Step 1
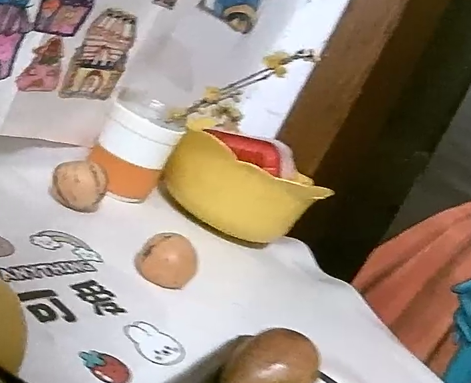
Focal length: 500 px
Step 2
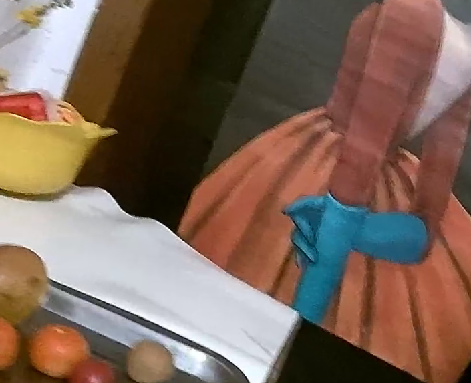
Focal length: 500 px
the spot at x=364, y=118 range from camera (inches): 33.0
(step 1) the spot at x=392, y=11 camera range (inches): 26.6
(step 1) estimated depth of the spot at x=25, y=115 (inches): 17.1
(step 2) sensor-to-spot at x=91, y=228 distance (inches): 21.5
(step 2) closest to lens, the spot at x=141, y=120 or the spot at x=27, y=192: spot at x=27, y=192
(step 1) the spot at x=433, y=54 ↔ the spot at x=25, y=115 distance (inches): 28.3
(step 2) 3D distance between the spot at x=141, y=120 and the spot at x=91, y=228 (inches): 11.8
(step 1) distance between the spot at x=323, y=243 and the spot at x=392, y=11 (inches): 17.7
